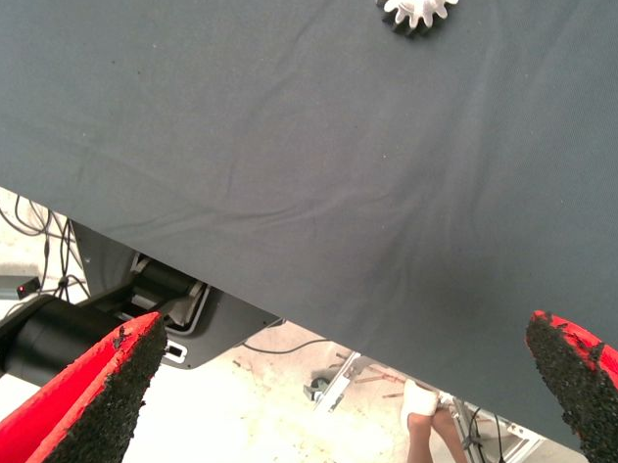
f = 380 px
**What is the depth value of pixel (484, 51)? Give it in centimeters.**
26.2cm or so.

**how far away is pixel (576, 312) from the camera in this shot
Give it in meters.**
Estimated at 0.315m.

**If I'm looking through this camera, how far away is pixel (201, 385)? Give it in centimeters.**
132.3cm or so.

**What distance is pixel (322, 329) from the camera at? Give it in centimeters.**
About 33.5cm.

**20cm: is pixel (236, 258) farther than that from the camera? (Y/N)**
Y.

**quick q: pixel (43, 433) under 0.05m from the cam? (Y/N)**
N.

